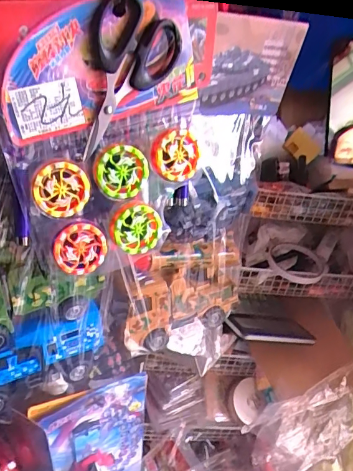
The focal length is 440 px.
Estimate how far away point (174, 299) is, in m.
0.483
